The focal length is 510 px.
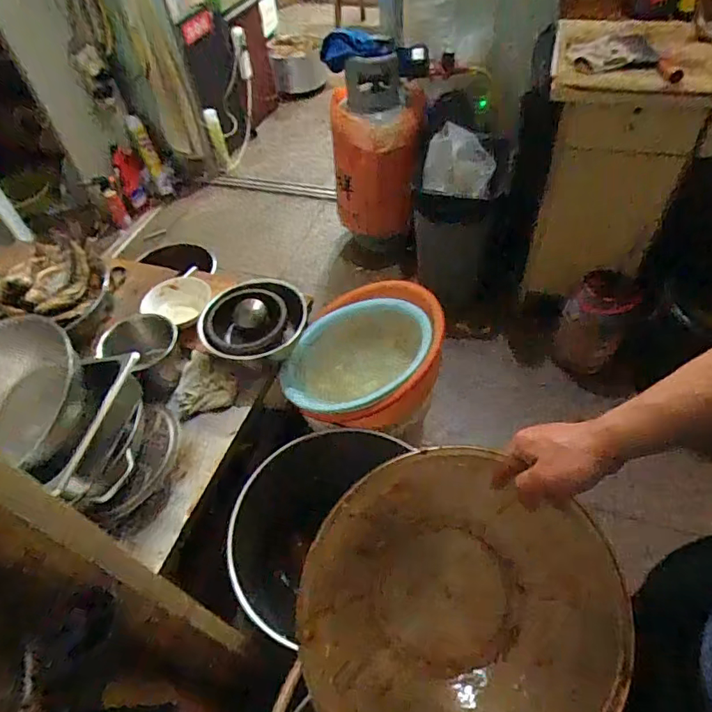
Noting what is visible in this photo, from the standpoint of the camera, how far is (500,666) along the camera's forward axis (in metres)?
0.548

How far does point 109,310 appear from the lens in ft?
3.967

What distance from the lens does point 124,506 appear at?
2.964 feet

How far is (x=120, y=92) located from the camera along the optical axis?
2.104 metres

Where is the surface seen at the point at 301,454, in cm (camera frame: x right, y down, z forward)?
(-11.6, 21.2, 110.6)

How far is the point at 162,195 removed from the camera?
2.532m

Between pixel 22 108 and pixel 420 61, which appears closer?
pixel 420 61

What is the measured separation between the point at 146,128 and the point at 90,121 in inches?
9.51

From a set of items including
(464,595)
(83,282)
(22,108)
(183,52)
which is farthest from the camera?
(183,52)

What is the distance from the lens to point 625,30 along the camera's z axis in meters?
1.246

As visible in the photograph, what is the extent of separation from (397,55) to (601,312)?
99.1cm

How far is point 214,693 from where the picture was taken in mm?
786

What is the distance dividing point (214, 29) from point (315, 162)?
0.729 m

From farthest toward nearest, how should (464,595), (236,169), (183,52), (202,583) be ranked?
(236,169) > (183,52) > (202,583) > (464,595)

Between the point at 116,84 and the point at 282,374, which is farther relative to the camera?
the point at 116,84

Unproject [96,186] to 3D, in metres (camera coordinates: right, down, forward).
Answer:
(-1.094, -0.713, 2.164)

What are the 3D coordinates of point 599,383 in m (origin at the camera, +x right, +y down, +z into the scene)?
(0.773, 0.088, 1.629)

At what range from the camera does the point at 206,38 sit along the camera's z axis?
2.228m

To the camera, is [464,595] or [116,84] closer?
[464,595]

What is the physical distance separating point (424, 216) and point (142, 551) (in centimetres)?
121.9

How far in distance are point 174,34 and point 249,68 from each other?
0.451m

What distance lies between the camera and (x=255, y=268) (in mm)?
2079

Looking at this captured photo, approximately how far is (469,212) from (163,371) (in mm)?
1026
